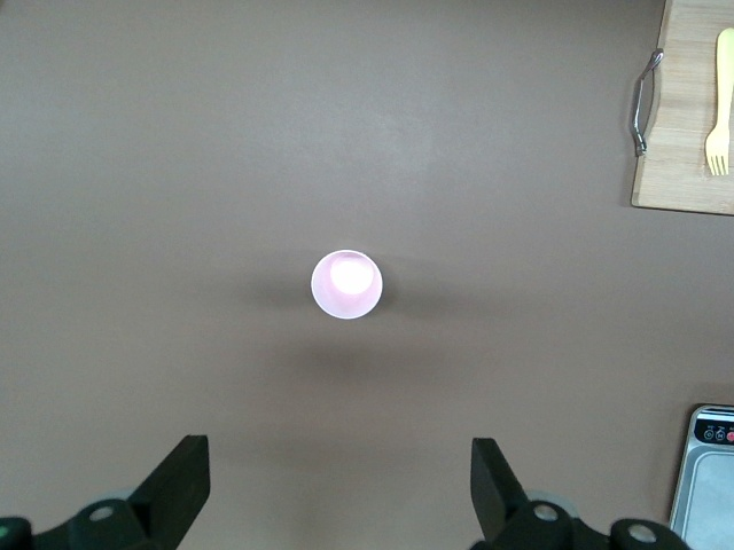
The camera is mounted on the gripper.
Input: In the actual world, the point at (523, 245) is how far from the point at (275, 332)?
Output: Straight line: 0.333 meters.
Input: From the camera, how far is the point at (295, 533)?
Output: Approximately 0.629 meters.
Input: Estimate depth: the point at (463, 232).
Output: Looks like 0.549 meters.
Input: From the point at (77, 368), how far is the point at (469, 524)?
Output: Around 0.578 meters, point to point.
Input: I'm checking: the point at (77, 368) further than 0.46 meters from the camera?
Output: Yes
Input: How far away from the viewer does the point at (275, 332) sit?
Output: 0.576 meters or so.
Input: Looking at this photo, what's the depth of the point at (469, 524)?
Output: The camera is 0.622 meters from the point at (469, 524).
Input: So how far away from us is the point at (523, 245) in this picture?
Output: That's 0.551 meters.
